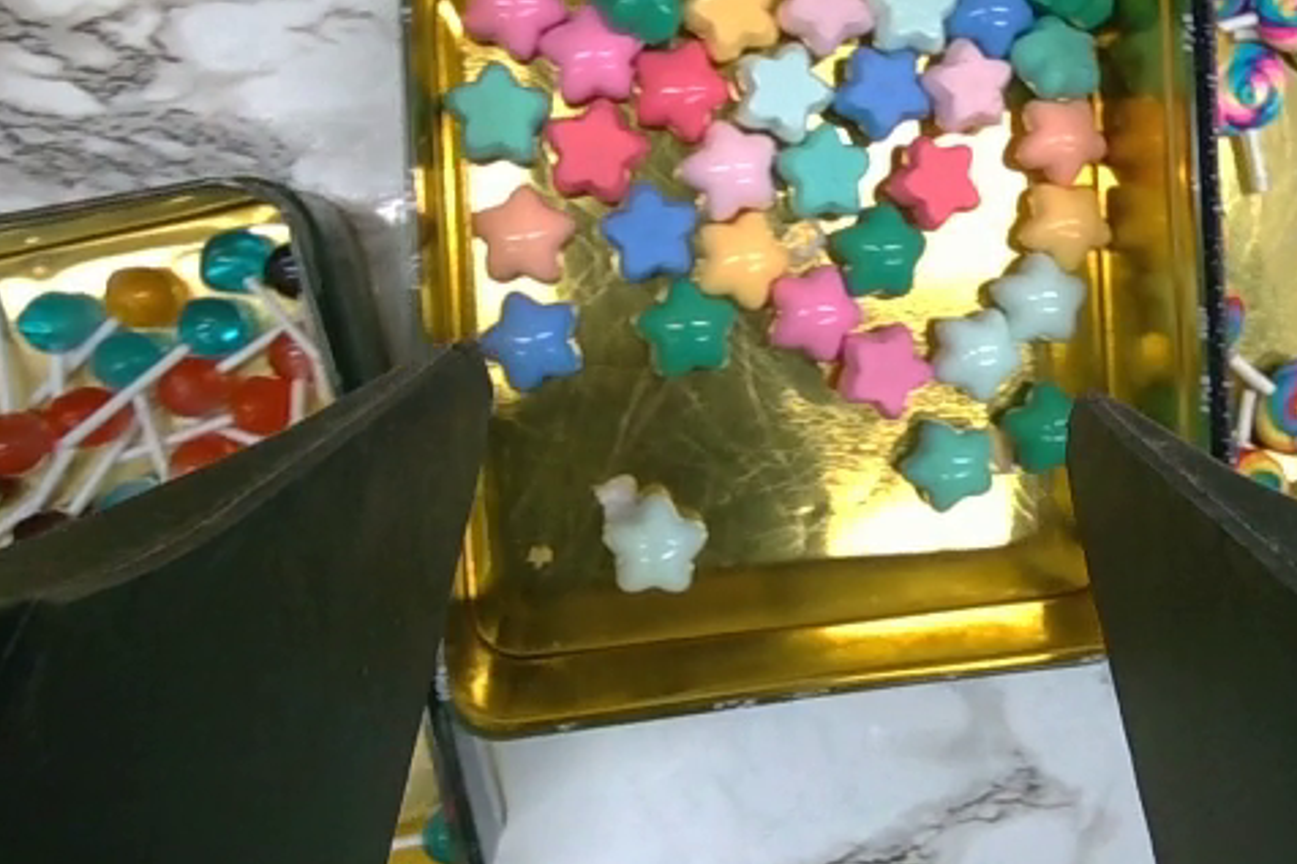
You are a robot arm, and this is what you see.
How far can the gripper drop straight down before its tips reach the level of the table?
124 mm

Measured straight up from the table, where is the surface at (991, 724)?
0 mm

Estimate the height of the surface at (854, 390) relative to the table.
17 mm

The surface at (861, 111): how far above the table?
18 mm

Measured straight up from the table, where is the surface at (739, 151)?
15 mm

